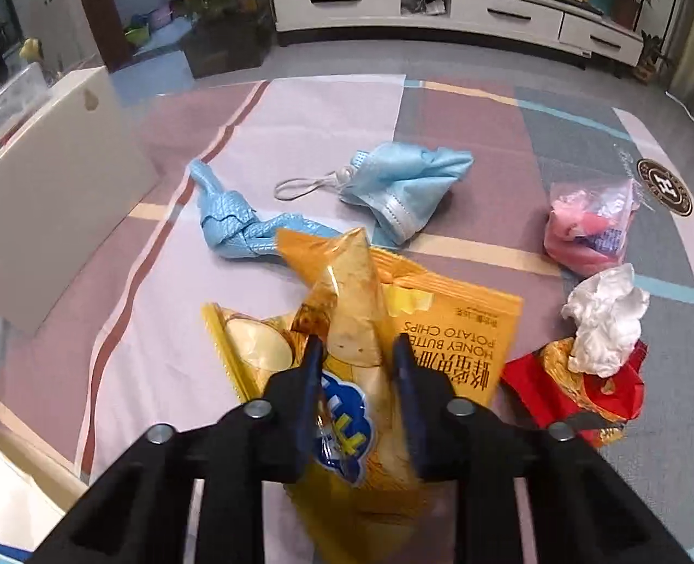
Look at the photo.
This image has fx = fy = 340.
What's the distance from my viewpoint to the spot at (497,61)? [metres] Number only. 1.212
how far is it the spot at (112,322) to the spot at (280,334)
[metres] Number only. 0.145
The spot at (112,322) vs the spot at (220,21): is the first one nearer the camera? (Y/N) Y
Along the viewing direction, how far away is the spot at (349,182)? [metres] Number only. 0.191
Find which of the spot at (268,511) and the spot at (201,42) lies farther from the camera. spot at (201,42)
